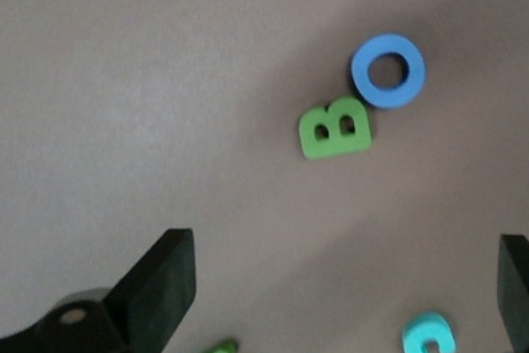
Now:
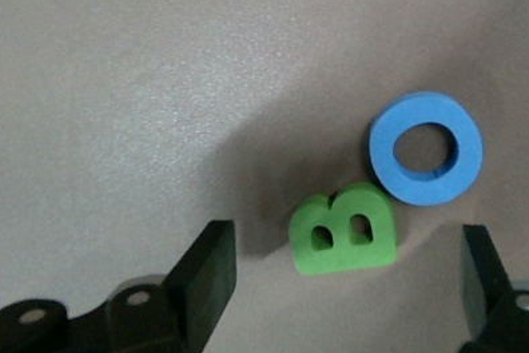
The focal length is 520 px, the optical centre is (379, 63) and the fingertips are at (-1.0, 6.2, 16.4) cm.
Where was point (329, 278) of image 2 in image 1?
[327, 161]
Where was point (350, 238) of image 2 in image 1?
[340, 132]
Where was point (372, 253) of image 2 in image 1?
[355, 141]
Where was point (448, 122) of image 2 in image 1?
[402, 52]
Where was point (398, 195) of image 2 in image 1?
[371, 101]
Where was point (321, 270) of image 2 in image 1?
[321, 155]
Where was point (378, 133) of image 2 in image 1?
[357, 60]
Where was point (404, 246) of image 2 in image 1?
[375, 138]
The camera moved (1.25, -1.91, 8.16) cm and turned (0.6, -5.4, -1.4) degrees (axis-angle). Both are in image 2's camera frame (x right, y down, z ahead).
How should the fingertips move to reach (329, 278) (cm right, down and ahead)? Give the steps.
In image 1: (327, 161)
Lens distortion: small
Without the rotation = (327, 161) rotated by (-0.6, 5.4, 1.4) degrees = (374, 165)
Shift in y = 165 - 278 = -113 px
Pixels from centre = 165 - 63 = 102 px
Depth = (focal length * move down - pixels from centre * move ahead) / shift = (520 * (-1.91) - 102 * 8.16) / (-113) = (-993.2 - 832.32) / (-113) = -1825.52 / (-113) = 16.2 cm
Right of the camera = (x - centre x) * depth / focal length = (329 - 379) * 16.2 / 520 = -1.6 cm
Down from the camera = (y - centre y) * depth / focal length = (278 - 63) * 16.2 / 520 = 6.7 cm
Offset = (right, down, depth) - fingertips = (-1.6, 6.7, 16.2) - (-1.0, 6.2, 16.4) = (-0.6, 0.5, -0.2) cm
Between the fingers? yes
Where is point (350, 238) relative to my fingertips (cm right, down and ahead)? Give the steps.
In image 1: (340, 132)
Lens distortion: small
Without the rotation = (340, 132) rotated by (-0.6, 5.4, 1.4) degrees = (387, 137)
Shift in y = 137 - 238 = -101 px
Pixels from centre = 137 - 63 = 74 px
Depth = (focal length * move down - pixels from centre * move ahead) / shift = (520 * (-1.91) - 74 * 8.16) / (-101) = (-993.2 - 603.84) / (-101) = -1597.04 / (-101) = 15.8 cm
Right of the camera = (x - centre x) * depth / focal length = (350 - 379) * 15.8 / 520 = -0.9 cm
Down from the camera = (y - centre y) * depth / focal length = (238 - 63) * 15.8 / 520 = 5.3 cm
Offset = (right, down, depth) - fingertips = (-0.9, 5.3, 15.8) - (-1.0, 6.2, 16.4) = (0.1, -0.9, -0.6) cm
Between the fingers? yes
